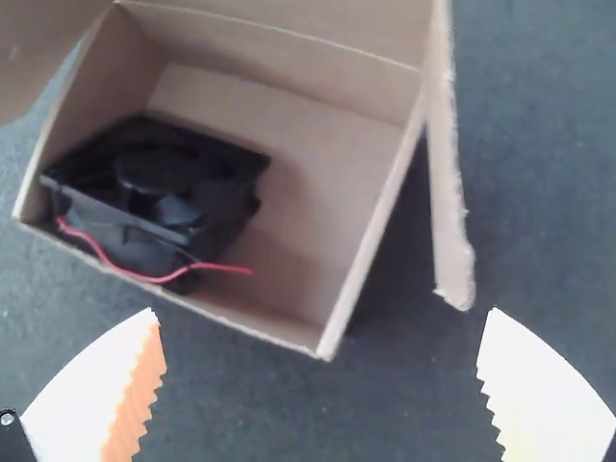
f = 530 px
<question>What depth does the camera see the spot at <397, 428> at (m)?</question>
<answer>The camera is separated from the spot at <397, 428> by 0.287 m.</answer>
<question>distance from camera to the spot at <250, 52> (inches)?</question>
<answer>The distance from the camera to the spot at <250, 52> is 10.6 in.</answer>
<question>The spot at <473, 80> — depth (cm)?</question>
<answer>The spot at <473, 80> lies at roughly 30.2 cm from the camera.</answer>
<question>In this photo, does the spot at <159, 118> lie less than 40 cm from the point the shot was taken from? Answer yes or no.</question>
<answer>yes</answer>
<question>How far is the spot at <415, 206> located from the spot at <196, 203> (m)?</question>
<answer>In the real scene, the spot at <415, 206> and the spot at <196, 203> are separated by 0.124 m, point to point.</answer>
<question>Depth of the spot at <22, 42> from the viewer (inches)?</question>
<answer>The spot at <22, 42> appears at a camera distance of 7.5 in.</answer>
